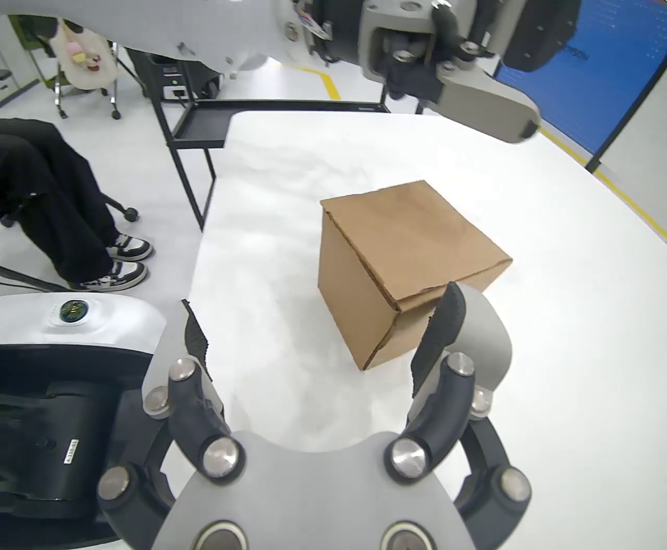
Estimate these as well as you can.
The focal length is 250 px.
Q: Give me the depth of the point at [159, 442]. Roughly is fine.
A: Depth: 3 in.
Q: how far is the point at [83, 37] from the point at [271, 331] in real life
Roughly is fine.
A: ~92 in
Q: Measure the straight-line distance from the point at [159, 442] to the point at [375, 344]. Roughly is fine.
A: 4 in or so.
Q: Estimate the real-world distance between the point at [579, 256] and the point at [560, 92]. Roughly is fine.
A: Looks like 102 in.
